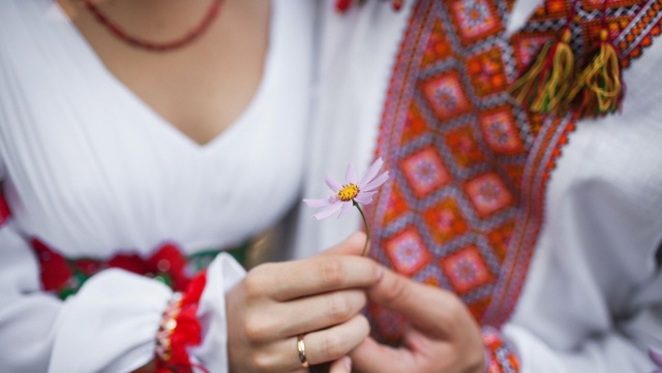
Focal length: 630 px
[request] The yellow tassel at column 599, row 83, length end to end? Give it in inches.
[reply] 2.5 in
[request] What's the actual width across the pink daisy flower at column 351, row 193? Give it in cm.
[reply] 5.0 cm
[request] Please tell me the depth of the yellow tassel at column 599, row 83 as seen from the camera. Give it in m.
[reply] 0.458 m
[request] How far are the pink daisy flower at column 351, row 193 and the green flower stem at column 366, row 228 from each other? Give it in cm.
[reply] 4.7 cm
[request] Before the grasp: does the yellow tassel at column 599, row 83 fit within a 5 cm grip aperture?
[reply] yes
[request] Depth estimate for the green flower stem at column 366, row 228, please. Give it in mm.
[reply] 403 mm
